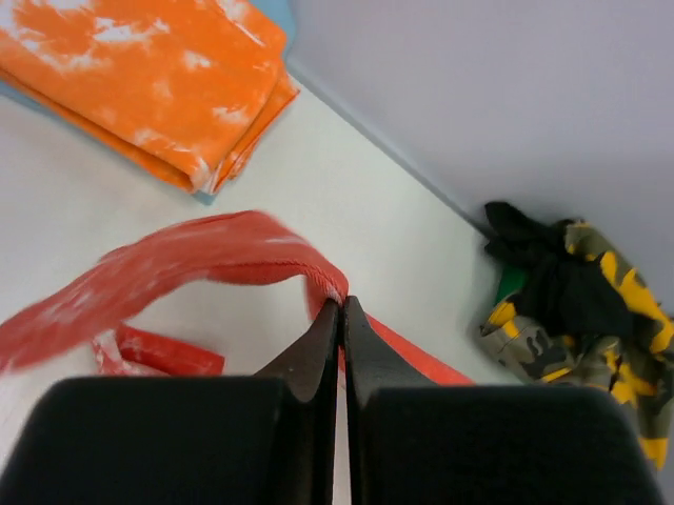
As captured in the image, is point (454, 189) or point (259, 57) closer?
point (259, 57)

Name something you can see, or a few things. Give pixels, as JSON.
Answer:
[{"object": "thick red hem", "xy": [306, 276]}]

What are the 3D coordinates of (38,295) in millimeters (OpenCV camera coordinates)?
(-241, 33, 322)

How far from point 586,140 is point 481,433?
633mm

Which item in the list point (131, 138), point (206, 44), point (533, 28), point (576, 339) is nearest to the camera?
point (131, 138)

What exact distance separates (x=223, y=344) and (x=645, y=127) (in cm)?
56.7

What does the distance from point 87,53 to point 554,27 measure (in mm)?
467

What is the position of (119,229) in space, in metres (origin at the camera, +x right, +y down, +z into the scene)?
(-0.203, -0.022, 0.371)

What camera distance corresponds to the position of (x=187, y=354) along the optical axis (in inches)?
14.41

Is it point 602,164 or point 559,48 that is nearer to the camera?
point 559,48

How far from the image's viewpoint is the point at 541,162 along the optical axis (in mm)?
599

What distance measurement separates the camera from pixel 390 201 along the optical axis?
60.1 centimetres

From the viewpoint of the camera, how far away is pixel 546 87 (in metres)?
0.51

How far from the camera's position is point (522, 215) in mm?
666

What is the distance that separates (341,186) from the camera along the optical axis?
0.55 metres

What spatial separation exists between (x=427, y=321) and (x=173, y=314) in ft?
1.11

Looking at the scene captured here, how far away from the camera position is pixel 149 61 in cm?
36.4

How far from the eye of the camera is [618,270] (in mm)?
623
